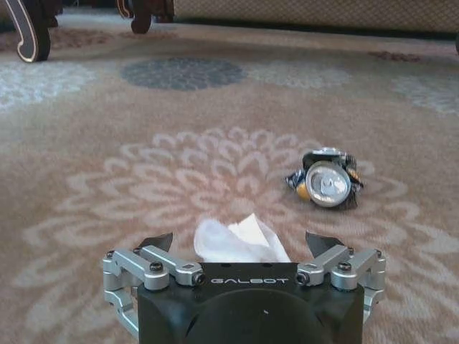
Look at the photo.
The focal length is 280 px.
lens-to-trash at x=327, y=180 distance ... 32.5 cm.
the trash at x=327, y=180_width ... 7.4 cm.
